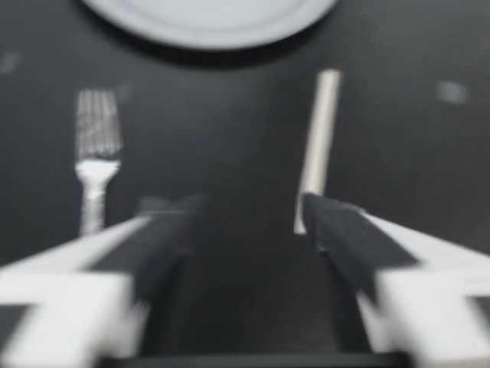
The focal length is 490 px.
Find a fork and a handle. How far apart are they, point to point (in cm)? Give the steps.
Fork: pixel (97, 130), depth ≈ 35.7 cm
Handle: pixel (94, 193), depth ≈ 33.8 cm
Gap in the image plane ≈ 4.6 cm
Depth gap = 35.7 - 33.8 = 1.9 cm
Distance = √(gap in the image plane² + depth gap²) = √(4.6² + 1.9²) = 5.0 cm
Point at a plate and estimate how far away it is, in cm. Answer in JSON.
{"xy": [203, 24], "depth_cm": 41.1}
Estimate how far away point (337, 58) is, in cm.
41.5
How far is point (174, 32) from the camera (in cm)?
38.5
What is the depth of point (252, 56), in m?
0.404
